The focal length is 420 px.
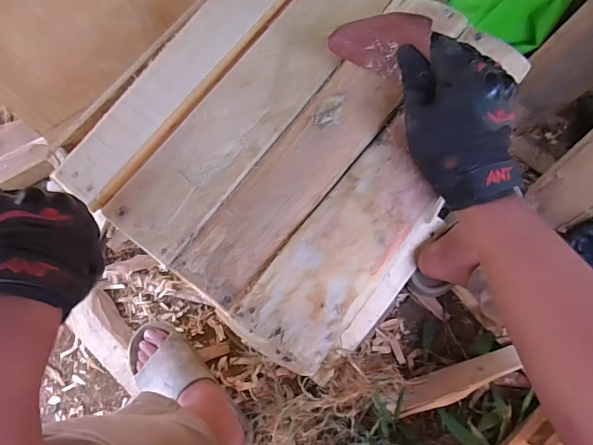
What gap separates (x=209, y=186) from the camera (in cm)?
43.2

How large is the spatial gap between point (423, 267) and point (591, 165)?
343mm

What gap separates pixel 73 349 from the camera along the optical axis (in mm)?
801

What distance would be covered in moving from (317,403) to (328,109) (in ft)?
1.655

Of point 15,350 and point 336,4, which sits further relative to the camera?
point 336,4

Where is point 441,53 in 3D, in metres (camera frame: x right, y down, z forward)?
(0.119, -0.138, 0.362)

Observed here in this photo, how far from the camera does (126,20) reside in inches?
27.77

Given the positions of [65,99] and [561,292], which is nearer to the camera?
[561,292]

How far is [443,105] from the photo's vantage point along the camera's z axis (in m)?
0.362

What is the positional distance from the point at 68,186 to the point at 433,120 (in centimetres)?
37.3

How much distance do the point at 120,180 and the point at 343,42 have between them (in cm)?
26.6

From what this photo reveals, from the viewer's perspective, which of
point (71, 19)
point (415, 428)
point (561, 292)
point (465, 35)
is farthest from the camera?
point (415, 428)

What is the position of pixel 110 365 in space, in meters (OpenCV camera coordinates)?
(-0.353, 0.272, 0.771)

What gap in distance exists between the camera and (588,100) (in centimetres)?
95.6

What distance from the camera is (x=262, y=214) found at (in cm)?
41.2

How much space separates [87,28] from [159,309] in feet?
1.664

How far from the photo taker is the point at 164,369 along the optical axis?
0.710 metres

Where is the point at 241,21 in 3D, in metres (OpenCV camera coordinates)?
(-0.064, -0.229, 0.492)

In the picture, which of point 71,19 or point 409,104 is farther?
point 71,19

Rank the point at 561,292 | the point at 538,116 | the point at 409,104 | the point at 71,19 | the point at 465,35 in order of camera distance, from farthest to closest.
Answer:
1. the point at 538,116
2. the point at 71,19
3. the point at 465,35
4. the point at 409,104
5. the point at 561,292

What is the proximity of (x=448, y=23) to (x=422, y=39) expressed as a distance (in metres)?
0.107

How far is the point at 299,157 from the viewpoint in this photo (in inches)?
16.74

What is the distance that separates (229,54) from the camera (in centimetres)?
47.9
